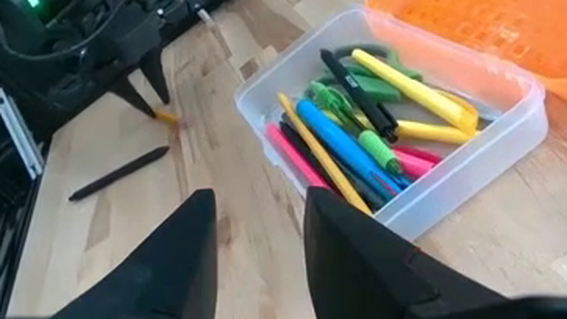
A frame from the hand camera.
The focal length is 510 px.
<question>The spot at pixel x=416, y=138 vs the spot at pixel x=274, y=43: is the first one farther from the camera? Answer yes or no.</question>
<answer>no</answer>
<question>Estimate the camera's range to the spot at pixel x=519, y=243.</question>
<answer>26.3 cm</answer>
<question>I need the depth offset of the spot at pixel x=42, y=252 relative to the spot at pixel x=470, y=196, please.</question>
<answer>23.1 cm</answer>
